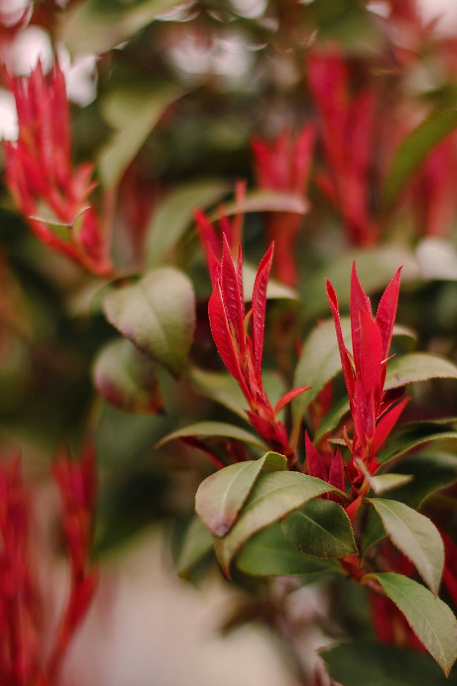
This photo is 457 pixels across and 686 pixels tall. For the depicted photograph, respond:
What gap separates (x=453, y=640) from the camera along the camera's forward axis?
0.29m

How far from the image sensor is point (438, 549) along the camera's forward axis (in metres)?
0.29

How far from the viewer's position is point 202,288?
49 centimetres

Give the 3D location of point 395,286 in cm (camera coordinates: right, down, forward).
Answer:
(9, -3, 30)

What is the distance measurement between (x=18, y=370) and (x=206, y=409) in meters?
0.35

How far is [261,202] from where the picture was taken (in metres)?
0.47

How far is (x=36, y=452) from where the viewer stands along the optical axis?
28.8 inches

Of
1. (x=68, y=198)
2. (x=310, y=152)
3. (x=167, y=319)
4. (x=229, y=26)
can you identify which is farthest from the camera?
(x=229, y=26)

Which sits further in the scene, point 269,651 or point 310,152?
point 269,651

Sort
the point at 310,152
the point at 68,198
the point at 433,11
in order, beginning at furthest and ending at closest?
the point at 433,11
the point at 310,152
the point at 68,198

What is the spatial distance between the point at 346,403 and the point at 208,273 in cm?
21

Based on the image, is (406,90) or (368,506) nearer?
(368,506)

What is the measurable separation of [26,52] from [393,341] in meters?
0.61

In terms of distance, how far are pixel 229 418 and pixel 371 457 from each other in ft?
0.55

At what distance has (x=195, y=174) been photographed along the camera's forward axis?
70 cm

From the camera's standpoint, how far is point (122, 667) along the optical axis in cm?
91

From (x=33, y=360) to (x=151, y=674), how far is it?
53 cm

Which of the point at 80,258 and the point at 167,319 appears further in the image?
the point at 80,258

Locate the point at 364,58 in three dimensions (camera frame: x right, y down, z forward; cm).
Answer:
(17, -35, 71)

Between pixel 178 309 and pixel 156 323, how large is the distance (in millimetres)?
18

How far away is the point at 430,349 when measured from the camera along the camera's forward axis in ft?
2.15

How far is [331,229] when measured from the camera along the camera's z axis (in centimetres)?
76

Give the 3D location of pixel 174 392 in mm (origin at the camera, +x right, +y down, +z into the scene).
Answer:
(-60, 56, 645)
